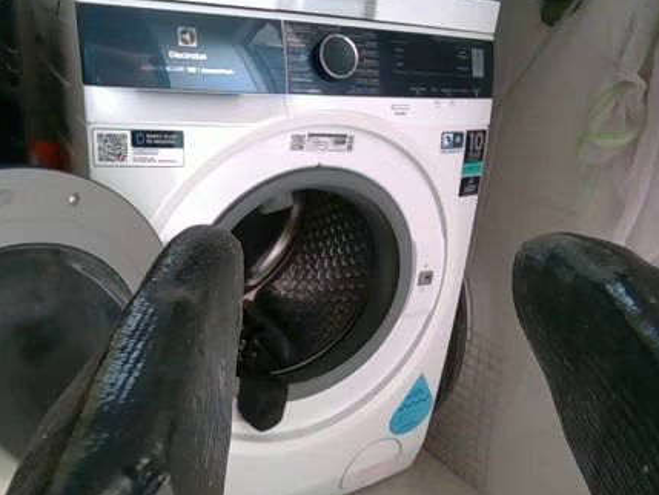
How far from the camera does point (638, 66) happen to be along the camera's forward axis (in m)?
0.76

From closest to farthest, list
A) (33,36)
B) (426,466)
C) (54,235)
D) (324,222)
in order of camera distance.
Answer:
1. (54,235)
2. (33,36)
3. (324,222)
4. (426,466)

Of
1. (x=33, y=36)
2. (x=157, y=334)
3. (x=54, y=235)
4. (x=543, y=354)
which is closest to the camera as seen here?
(x=157, y=334)

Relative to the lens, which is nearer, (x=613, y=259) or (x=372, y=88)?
(x=613, y=259)

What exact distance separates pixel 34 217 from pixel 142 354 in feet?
1.73

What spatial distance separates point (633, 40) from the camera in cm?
76.7

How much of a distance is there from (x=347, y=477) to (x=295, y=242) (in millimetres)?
412

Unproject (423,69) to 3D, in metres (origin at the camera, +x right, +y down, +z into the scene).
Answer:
(0.121, -0.229, 0.804)

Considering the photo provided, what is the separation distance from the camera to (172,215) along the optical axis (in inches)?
27.45

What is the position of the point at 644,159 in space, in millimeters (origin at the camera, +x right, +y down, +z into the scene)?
(387, -108, 757)

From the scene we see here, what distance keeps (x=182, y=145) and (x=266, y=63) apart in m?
0.13

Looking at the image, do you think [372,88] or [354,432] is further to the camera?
[354,432]

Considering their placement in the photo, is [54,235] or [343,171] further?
[343,171]

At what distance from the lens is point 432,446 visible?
3.963 ft

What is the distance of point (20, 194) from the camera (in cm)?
51.8

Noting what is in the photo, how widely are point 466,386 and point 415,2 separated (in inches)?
26.17

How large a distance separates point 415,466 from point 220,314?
3.879 ft

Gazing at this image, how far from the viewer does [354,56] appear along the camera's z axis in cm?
73.5

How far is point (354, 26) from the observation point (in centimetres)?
74.4

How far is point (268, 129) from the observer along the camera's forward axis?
0.72 meters

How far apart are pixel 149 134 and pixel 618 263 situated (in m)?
0.63

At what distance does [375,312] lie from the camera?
941 millimetres

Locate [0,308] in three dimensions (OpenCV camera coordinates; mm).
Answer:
(-279, 52, 518)
